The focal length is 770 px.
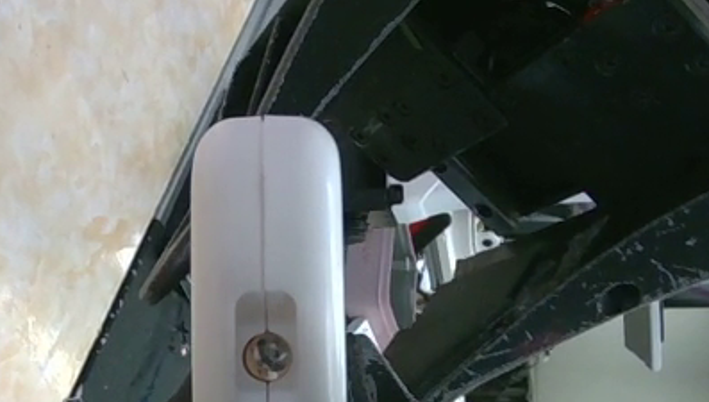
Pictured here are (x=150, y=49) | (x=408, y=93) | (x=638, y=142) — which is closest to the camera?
(x=638, y=142)

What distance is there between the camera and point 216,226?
0.086m

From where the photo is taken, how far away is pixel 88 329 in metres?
0.431

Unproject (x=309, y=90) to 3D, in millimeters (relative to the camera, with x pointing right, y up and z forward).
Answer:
(-10, 24, 170)

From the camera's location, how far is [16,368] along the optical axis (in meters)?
0.368

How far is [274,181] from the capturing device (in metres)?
0.087

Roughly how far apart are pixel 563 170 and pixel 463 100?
0.030 m

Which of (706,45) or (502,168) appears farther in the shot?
(502,168)

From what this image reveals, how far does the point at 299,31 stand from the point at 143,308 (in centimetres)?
36.2

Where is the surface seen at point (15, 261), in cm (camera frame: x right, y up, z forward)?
(-17.0, -3.0, 37.2)

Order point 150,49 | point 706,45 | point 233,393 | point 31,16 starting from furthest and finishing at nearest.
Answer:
point 150,49, point 31,16, point 706,45, point 233,393

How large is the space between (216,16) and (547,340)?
521 millimetres

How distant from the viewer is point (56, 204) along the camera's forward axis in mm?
409

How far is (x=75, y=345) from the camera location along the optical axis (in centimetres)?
41.7

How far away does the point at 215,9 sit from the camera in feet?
2.093

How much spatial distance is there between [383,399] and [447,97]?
103mm

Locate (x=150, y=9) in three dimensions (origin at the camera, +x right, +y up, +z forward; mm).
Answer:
(-141, 131, 530)

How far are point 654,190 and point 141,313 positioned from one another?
378 millimetres

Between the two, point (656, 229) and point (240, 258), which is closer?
point (240, 258)

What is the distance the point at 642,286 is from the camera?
175mm

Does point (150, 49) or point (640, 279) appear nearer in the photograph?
point (640, 279)

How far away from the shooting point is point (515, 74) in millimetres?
182

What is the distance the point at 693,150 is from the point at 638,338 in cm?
105.4
